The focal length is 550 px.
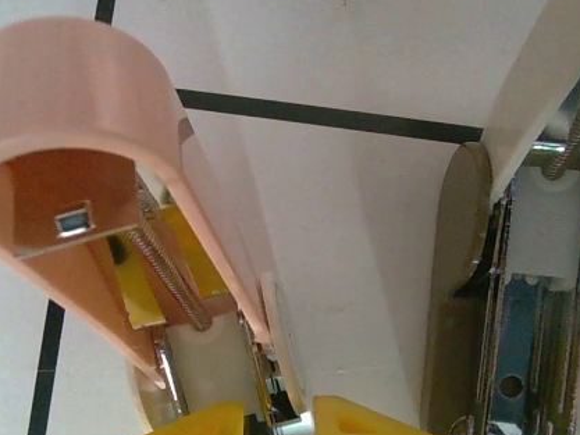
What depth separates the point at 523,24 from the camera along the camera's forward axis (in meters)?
0.117

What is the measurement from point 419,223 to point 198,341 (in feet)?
0.169

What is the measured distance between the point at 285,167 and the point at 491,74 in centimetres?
4.7

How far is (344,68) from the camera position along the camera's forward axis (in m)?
0.117

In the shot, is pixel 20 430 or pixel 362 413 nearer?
pixel 362 413

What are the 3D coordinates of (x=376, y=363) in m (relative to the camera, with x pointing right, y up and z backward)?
(0.018, -0.030, -0.113)

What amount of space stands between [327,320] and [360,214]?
23 mm

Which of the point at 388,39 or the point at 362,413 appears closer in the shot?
the point at 362,413

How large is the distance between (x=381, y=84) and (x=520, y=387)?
6.5 centimetres

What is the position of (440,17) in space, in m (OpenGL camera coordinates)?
(0.032, 0.042, -0.117)

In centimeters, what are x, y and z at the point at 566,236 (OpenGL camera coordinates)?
(4.6, -0.3, -9.3)

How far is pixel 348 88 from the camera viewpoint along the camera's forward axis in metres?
0.117

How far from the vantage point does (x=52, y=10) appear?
0.119 m

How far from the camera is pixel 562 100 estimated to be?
2.79 inches

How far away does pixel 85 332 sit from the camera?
0.373 ft

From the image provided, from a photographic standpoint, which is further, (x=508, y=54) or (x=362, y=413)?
(x=508, y=54)

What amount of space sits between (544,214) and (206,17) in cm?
7.8

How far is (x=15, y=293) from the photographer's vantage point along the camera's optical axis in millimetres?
115

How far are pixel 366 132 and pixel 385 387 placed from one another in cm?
5.3

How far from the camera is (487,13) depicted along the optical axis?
0.385 feet

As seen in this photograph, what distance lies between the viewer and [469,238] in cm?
9.3
